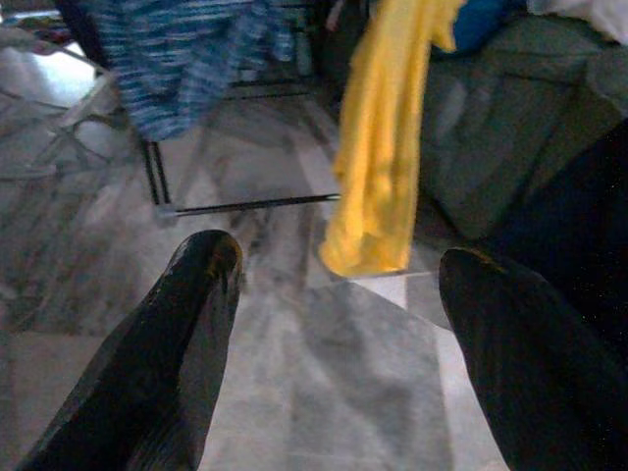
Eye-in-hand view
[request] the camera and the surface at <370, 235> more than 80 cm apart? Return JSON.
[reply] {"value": false}
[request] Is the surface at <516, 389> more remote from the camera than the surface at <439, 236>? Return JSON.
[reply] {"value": false}
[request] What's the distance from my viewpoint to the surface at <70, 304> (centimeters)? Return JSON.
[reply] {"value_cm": 87.8}
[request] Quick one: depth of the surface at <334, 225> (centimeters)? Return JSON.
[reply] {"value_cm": 56.6}
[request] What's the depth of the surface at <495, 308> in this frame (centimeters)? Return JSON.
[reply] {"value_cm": 7.6}
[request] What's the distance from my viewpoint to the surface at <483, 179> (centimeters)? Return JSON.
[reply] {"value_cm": 87.2}
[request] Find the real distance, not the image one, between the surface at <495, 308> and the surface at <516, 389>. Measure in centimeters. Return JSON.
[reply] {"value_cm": 1.5}
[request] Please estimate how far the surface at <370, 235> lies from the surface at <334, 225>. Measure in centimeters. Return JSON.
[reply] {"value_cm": 8.5}
